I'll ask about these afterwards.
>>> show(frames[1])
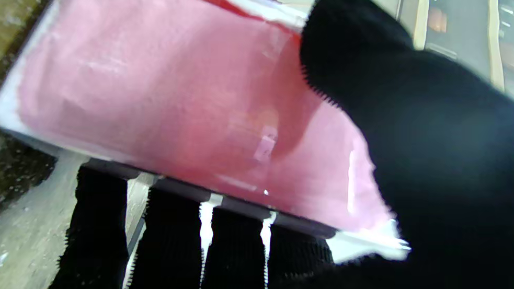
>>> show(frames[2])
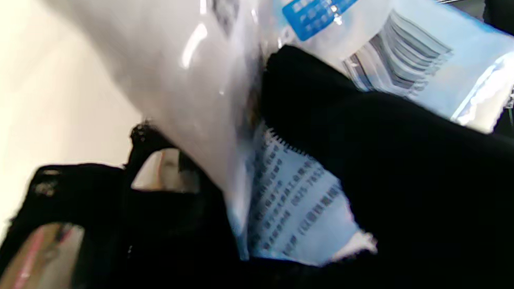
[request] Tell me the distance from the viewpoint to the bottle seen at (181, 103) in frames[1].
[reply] roughly 73 millimetres
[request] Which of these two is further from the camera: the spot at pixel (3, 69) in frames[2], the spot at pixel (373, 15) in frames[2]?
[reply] the spot at pixel (3, 69) in frames[2]
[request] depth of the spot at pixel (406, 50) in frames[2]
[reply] roughly 96 millimetres
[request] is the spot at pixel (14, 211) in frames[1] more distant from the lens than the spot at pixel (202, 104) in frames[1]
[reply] yep
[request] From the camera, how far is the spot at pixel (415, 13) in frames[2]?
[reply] roughly 95 millimetres
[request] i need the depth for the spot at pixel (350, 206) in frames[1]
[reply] roughly 80 millimetres
